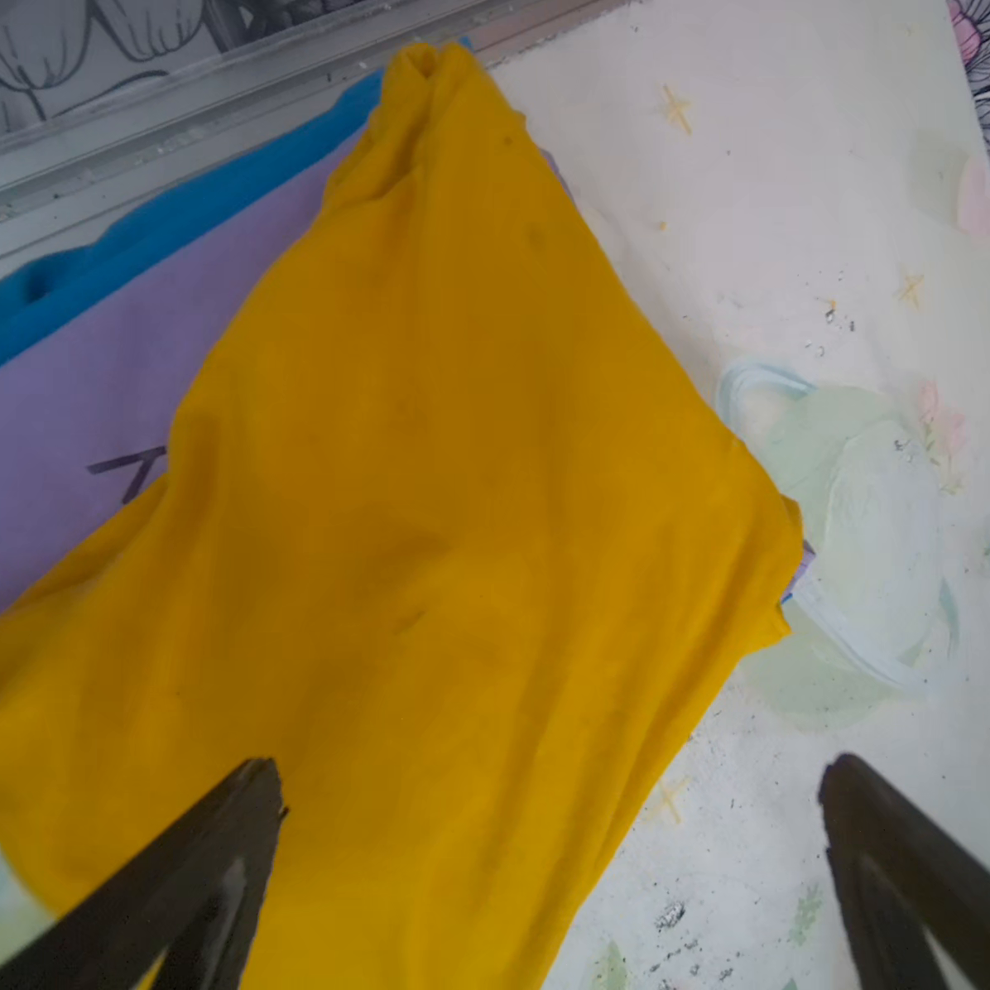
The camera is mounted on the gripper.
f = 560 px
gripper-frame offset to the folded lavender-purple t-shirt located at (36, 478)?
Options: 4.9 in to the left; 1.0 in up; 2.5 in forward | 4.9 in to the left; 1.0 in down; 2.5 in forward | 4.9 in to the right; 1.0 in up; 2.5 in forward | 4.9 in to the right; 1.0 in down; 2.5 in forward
4.9 in to the left; 1.0 in up; 2.5 in forward

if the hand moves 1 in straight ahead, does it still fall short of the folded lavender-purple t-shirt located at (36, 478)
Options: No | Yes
Yes

